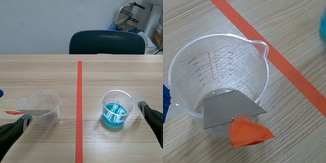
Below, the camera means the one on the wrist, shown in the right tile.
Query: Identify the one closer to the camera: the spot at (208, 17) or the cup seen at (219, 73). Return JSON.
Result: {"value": "cup seen at (219, 73)"}
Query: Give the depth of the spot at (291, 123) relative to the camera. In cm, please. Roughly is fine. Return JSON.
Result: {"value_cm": 30}
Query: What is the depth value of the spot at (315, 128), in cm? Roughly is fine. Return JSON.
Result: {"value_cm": 30}
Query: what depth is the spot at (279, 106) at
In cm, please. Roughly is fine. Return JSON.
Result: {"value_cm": 32}
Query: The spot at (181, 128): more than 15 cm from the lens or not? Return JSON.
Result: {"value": true}
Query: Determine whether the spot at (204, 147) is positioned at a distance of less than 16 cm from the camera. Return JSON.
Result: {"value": false}
